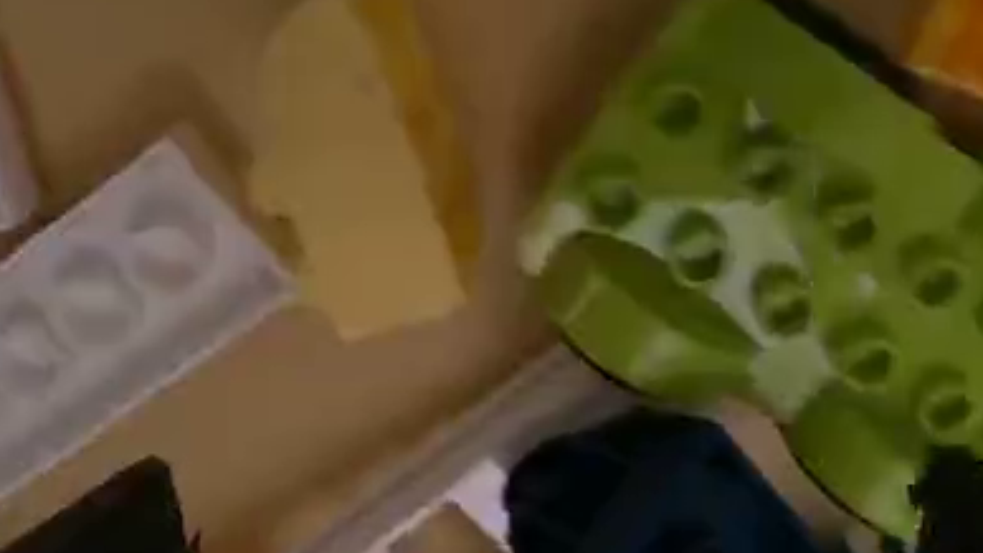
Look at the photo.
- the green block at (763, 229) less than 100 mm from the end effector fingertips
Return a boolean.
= True
